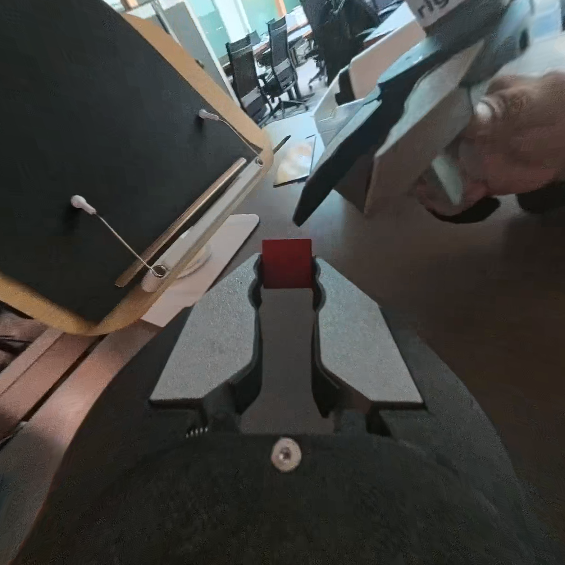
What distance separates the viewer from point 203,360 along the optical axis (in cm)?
7.5

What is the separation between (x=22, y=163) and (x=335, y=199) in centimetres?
33.1

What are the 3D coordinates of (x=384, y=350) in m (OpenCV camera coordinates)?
(0.032, 0.021, 0.077)

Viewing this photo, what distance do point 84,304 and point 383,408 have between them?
0.775ft

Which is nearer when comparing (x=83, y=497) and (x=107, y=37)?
(x=83, y=497)

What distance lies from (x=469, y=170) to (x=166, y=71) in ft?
1.144

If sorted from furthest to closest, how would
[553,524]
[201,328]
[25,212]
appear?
[25,212], [553,524], [201,328]

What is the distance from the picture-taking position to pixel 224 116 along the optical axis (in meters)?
0.332

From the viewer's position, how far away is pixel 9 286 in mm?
190

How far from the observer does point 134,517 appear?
0.141ft

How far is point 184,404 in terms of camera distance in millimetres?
64

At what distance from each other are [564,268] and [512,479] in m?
0.218

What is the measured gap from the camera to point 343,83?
37.0 cm

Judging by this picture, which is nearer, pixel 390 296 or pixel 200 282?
pixel 390 296

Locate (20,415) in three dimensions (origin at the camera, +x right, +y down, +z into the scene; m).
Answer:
(-0.326, 0.165, 0.322)

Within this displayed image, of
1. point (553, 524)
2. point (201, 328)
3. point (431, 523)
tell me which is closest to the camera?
point (431, 523)

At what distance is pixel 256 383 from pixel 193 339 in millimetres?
25

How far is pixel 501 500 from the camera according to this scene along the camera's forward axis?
4.7cm

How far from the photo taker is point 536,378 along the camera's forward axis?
14.8cm

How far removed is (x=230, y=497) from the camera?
4.5cm

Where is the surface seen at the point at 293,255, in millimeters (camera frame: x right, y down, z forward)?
(6, -14, 127)

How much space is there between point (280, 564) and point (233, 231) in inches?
15.83

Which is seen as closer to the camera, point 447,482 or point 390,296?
point 447,482
